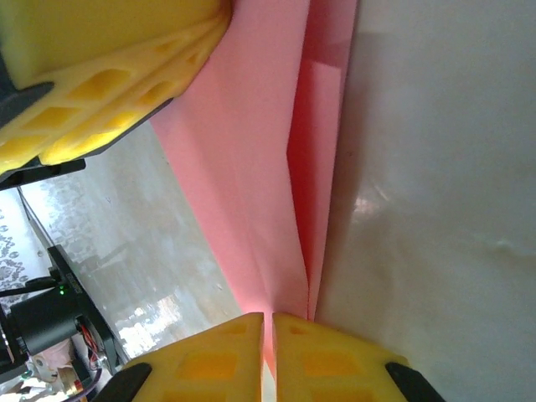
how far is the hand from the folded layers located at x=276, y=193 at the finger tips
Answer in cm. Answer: 4.2 cm.
